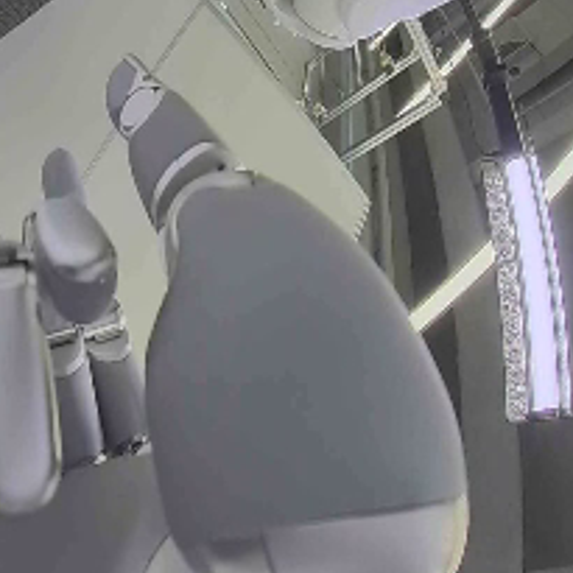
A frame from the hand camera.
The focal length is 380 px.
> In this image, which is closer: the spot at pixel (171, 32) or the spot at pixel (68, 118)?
spot at pixel (68, 118)
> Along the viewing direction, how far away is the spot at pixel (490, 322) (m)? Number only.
2.41
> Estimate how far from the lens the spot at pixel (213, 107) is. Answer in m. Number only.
1.32
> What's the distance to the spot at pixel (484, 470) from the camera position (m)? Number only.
2.19
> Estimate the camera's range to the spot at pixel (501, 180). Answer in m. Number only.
0.68
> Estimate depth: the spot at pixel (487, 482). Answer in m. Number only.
2.16
